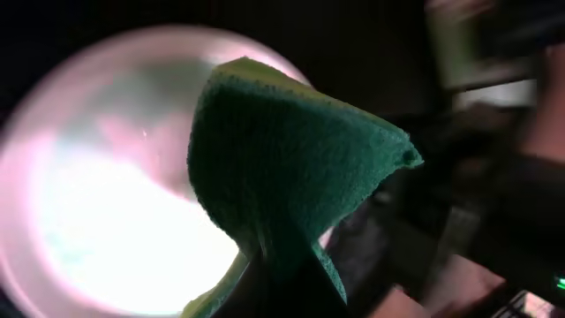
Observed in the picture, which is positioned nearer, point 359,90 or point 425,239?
point 425,239

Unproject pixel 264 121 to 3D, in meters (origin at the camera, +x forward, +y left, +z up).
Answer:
(0.087, 0.006, 0.011)

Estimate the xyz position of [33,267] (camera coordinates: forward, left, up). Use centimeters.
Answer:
(14.1, 12.5, -5.4)

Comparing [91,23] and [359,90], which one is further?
[359,90]

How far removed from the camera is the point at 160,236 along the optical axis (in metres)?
0.166

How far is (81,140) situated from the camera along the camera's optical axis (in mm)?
140

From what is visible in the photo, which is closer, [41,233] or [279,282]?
[279,282]

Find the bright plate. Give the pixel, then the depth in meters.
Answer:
[97,203], 0.148 meters

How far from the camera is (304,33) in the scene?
0.611 feet

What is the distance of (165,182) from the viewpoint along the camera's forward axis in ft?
0.533

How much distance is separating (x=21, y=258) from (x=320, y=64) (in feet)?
0.652

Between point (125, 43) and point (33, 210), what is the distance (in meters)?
0.093

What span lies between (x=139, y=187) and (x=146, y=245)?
0.034 metres

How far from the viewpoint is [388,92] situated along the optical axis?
0.230 metres

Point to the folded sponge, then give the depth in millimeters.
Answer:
[282,168], 89 millimeters

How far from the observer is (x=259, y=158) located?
89 mm

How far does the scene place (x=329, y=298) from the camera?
6.1cm

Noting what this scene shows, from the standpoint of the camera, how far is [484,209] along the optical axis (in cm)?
11.4

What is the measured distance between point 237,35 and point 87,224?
0.131m
